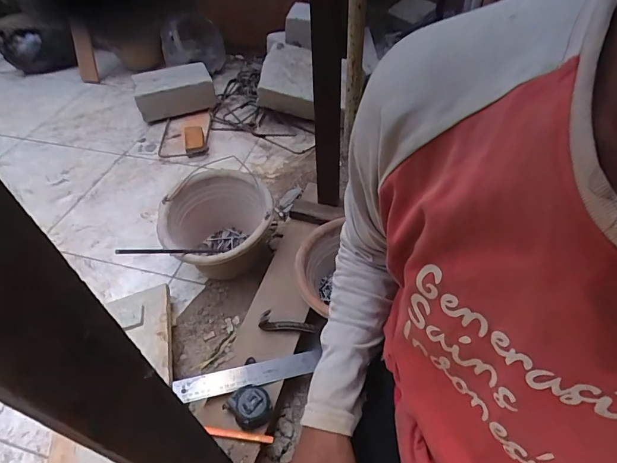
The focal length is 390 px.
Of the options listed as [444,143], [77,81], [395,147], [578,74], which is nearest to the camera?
[578,74]

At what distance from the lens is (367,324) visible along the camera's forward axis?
44.8 cm

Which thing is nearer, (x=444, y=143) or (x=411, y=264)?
(x=444, y=143)

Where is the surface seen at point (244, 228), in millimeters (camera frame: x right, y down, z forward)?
(-163, -8, 1000)

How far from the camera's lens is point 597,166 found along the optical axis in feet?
0.566

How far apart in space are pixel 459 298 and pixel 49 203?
120.4 centimetres

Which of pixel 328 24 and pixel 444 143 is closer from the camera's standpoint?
pixel 444 143

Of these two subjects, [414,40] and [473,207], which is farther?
[414,40]

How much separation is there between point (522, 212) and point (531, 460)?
0.558 feet

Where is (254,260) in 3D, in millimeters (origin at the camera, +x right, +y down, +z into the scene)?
(-131, 70, 945)

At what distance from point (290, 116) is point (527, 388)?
3.842 ft

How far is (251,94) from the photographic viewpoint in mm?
1420

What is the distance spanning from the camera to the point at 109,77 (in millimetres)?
1591

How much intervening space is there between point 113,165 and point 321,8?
848 millimetres

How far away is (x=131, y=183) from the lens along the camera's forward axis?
1176mm

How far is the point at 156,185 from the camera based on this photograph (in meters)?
1.127

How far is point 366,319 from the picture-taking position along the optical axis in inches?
17.67

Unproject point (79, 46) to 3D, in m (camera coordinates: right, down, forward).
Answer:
(-0.989, -0.798, 1.688)

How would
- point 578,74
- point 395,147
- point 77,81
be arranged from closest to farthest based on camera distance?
point 578,74 < point 395,147 < point 77,81

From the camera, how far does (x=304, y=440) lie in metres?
0.389

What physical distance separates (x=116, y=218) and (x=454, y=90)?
1032 millimetres

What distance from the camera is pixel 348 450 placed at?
38.3 centimetres

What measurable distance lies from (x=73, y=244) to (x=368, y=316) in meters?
0.872
